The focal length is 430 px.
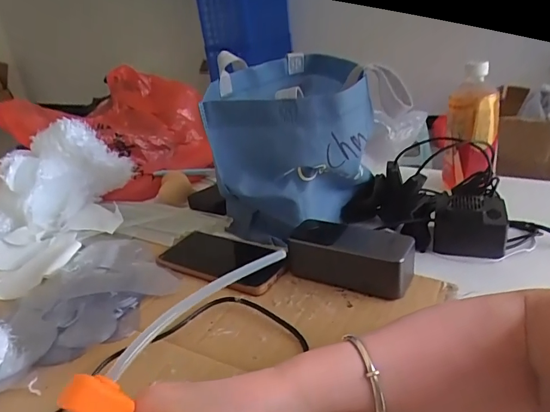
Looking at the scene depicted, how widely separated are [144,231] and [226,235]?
0.422 feet

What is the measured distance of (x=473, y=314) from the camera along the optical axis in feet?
1.00

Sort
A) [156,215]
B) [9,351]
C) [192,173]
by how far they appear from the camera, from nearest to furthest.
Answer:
[9,351]
[156,215]
[192,173]

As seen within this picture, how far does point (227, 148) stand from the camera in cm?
51.6

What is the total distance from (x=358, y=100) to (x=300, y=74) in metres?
0.18

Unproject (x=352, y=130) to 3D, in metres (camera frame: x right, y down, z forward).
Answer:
(0.089, -0.087, 0.493)

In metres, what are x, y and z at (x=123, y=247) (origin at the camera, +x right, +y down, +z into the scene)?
(-0.212, 0.058, 0.601)

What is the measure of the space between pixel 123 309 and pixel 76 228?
0.790 feet

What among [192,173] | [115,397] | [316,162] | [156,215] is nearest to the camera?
[115,397]

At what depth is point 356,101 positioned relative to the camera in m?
0.48

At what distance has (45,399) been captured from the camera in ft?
1.25

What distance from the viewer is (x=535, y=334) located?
0.919ft

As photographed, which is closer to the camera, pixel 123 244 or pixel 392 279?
pixel 392 279

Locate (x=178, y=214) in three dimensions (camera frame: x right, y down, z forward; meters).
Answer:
(-0.149, 0.014, 0.663)

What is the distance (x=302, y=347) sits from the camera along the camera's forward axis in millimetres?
388

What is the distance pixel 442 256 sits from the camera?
51.2cm

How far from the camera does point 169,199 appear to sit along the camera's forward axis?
75.8cm

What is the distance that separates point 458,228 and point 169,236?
0.39 m

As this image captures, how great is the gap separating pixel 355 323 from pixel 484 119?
0.37m

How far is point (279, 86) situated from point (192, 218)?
0.783 feet

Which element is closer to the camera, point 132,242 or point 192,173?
point 132,242

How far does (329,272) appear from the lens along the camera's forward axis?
46.4 centimetres

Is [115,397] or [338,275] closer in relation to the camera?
[115,397]
